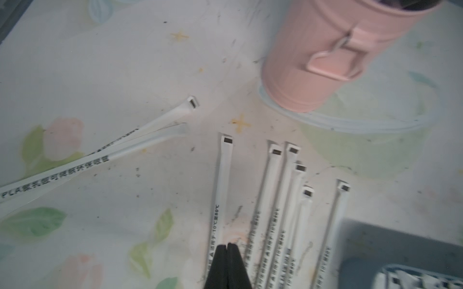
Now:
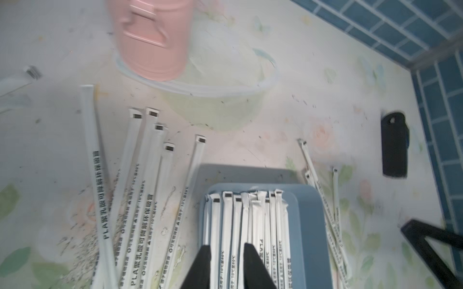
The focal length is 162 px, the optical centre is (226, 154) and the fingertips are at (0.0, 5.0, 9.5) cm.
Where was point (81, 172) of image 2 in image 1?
[222, 207]
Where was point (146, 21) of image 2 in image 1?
[346, 53]
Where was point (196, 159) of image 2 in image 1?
[339, 212]
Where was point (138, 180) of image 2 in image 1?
[276, 228]
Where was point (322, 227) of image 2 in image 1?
out of view
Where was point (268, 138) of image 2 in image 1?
[432, 196]
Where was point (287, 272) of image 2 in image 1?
out of view
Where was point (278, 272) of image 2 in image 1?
out of view
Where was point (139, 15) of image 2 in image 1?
[348, 48]
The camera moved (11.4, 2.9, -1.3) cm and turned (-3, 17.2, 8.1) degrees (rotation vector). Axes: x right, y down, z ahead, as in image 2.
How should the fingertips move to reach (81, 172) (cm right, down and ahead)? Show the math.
Same point in image 1: (222, 207)
Lens distortion: small
Without the rotation = (222, 207) rotated by (3, -17.2, -8.1) degrees = (179, 204)
Disparity in x = 179 - 81 = 98 px
Pixels from centre = 179 - 226 = -47 px
Depth = (focal length · move right - pixels from centre · move ahead) / disparity = (162 · 11.4 - (-47) · (-1.3)) / 98 = (1846.8 - 61.1) / 98 = 1785.7 / 98 = 18.2 cm
Right of the camera ≈ -16.3 cm
Down from the camera ≈ 1.8 cm
Offset = (right, down, depth) - fingertips = (-16.3, 1.8, 18.2) - (0.0, 5.0, 9.5) = (-16.3, -3.2, 8.7) cm
Would closing now pinch that exact spot? no
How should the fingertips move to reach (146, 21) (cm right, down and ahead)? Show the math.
Same point in image 1: (346, 53)
Lens distortion: small
Without the rotation = (346, 53) rotated by (3, -17.2, -8.1) degrees = (272, 45)
Disparity in x = 272 - 146 = 126 px
Pixels from centre = 272 - 226 = 46 px
Depth = (focal length · move right - pixels from centre · move ahead) / disparity = (162 · 11.4 - 46 · (-1.3)) / 126 = (1846.8 - (-59.8)) / 126 = 1906.6 / 126 = 15.1 cm
Right of the camera ≈ -7.5 cm
Down from the camera ≈ -11.6 cm
Offset = (right, down, depth) - fingertips = (-7.5, -11.6, 15.1) - (0.0, 5.0, 9.5) = (-7.5, -16.6, 5.6) cm
Would closing now pinch that exact spot? no
